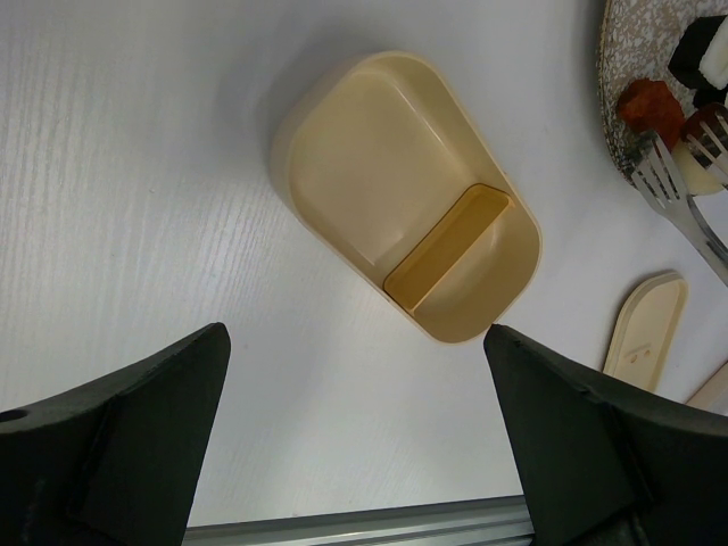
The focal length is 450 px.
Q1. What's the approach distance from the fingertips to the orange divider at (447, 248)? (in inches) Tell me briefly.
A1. 4.7 in or so.

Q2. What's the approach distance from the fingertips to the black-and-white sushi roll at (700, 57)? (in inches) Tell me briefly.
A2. 9.2 in or so.

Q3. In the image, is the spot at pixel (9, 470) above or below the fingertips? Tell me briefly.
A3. In the image, the spot at pixel (9, 470) is below the fingertips.

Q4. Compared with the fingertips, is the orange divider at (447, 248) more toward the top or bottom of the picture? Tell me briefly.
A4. The orange divider at (447, 248) is nearer the top of the picture than the fingertips.

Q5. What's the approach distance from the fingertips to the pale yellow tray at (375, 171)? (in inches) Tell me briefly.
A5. 5.5 in or so.

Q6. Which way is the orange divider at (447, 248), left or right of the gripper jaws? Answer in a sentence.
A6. That's right.

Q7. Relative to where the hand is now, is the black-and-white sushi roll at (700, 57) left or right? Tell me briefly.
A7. Right, as far as I can tell.

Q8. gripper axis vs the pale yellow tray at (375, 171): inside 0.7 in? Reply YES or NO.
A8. NO

